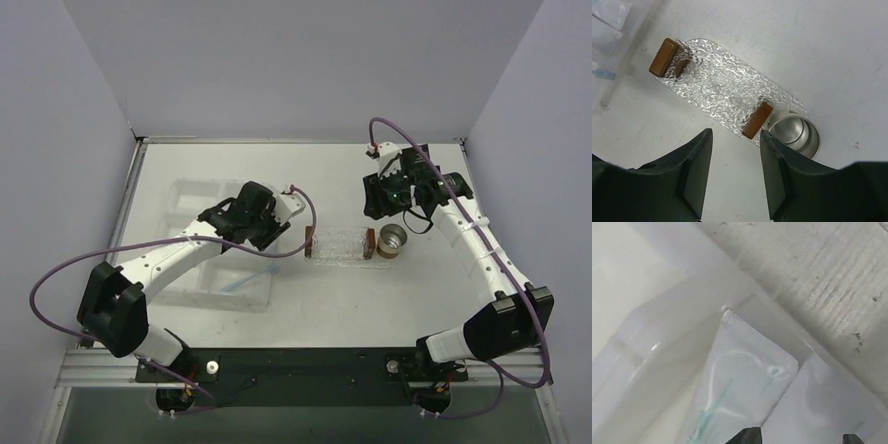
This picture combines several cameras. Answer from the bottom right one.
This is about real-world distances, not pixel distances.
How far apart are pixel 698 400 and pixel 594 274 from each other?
121mm

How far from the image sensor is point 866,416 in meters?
0.208

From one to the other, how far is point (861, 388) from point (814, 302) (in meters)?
0.058

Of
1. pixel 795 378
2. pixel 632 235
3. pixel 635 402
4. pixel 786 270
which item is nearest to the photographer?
pixel 795 378

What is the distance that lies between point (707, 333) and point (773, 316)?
0.037 meters

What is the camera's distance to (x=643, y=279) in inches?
11.46

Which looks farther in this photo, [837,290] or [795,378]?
[837,290]

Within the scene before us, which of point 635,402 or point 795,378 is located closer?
point 795,378

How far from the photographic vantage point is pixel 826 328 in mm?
254

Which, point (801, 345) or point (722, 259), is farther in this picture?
point (722, 259)

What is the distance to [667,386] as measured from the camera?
10.18 inches

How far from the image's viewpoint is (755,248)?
26.6 cm

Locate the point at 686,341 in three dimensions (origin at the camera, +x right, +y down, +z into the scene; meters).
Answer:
(-0.027, 0.005, 0.230)

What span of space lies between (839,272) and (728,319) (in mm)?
72

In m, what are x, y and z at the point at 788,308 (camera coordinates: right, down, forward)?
(0.030, -0.015, 0.262)

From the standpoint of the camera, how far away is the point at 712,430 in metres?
0.242

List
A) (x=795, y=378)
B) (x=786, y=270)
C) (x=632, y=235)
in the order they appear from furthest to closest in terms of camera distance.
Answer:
(x=632, y=235), (x=786, y=270), (x=795, y=378)

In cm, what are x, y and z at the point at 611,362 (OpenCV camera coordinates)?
(-6.1, 1.5, 21.8)

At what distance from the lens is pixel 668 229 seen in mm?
283

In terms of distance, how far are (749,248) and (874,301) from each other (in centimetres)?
8.1

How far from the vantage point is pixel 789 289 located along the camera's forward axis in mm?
260

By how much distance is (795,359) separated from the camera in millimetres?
216

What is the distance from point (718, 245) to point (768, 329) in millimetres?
74
